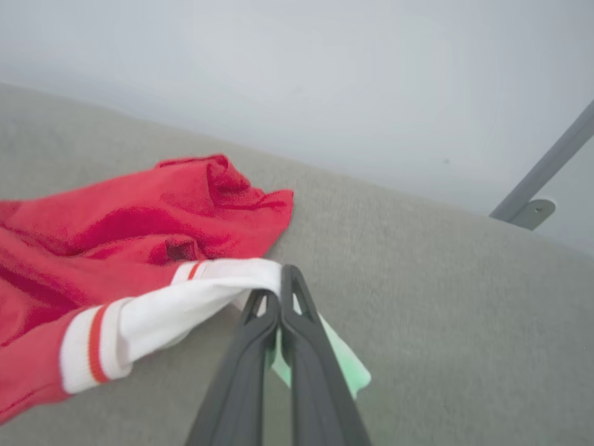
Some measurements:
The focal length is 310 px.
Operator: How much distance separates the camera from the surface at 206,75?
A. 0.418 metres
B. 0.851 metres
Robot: A.
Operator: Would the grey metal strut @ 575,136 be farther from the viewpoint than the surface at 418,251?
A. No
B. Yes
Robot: B.
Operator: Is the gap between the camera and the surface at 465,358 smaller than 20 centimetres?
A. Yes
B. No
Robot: B.
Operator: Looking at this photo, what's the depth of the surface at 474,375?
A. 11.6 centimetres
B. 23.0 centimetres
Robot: B.
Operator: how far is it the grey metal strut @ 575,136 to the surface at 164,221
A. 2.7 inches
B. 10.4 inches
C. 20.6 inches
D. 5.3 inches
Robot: C.
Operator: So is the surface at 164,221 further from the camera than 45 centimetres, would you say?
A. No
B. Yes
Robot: A.
